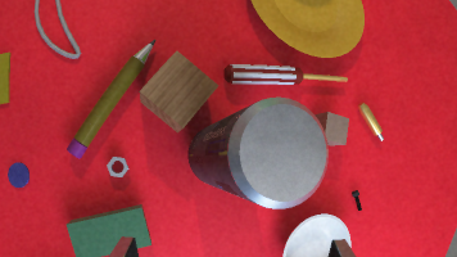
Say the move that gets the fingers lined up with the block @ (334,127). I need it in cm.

Right 9.4 cm, up 2.3 cm.

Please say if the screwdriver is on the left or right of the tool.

Right.

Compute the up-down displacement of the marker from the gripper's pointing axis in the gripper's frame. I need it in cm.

Up 5.5 cm.

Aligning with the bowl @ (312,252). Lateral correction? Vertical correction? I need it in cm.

Right 8.1 cm, down 10.1 cm.

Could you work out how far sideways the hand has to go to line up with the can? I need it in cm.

Right 1.3 cm.

